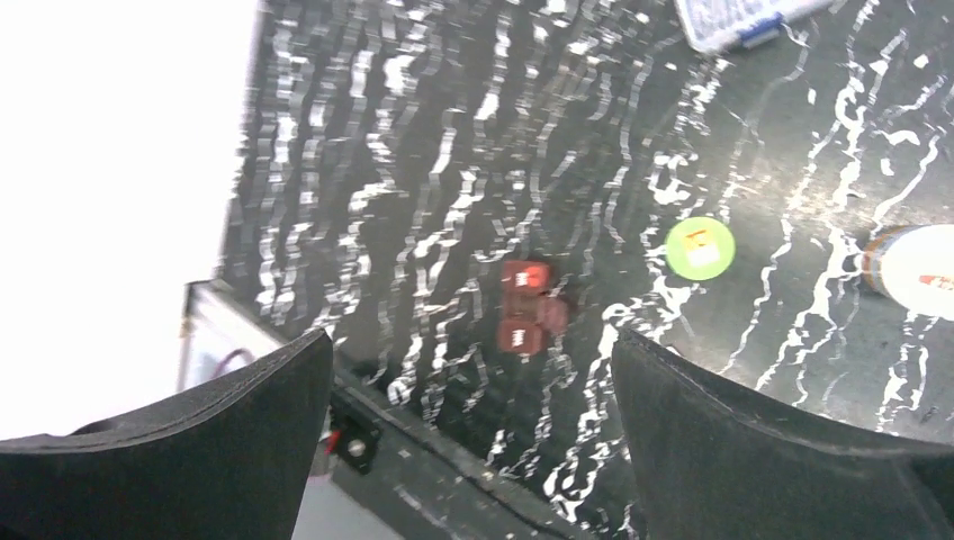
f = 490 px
What is the fingertip distance to the green cap?
About 288 mm
